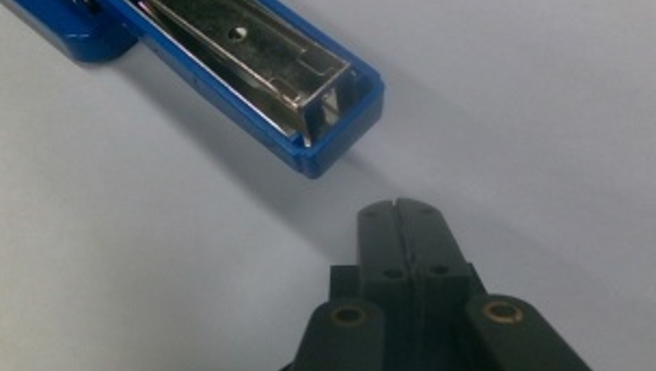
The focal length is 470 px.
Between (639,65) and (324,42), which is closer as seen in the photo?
(324,42)

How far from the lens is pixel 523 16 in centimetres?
13.8

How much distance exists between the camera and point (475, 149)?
0.402 feet

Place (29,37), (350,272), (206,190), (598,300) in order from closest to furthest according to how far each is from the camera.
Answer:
1. (350,272)
2. (598,300)
3. (206,190)
4. (29,37)

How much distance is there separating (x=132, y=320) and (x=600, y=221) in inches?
4.60

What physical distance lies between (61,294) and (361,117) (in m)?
0.086

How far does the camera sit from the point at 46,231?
0.408ft

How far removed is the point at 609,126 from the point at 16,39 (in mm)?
175

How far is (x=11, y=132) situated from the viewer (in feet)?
0.450

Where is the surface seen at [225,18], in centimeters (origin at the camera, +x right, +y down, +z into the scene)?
(-2.1, -3.5, 10.1)

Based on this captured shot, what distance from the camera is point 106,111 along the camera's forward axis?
5.40 inches

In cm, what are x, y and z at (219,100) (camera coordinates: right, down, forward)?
(-2.3, -1.8, 10.4)

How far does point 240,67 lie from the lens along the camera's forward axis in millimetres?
96

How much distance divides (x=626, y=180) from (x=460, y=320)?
7.6 cm

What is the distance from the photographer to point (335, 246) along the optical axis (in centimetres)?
11.6

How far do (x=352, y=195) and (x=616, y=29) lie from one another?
0.092 m

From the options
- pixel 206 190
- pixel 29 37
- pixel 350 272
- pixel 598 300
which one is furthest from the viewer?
pixel 29 37

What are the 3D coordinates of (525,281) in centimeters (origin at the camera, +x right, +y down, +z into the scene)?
(4.7, 2.3, 10.8)

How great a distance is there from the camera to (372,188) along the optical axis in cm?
12.1

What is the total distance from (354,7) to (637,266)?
0.105 m

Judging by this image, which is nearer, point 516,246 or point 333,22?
point 516,246

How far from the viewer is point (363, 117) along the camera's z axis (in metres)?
0.093
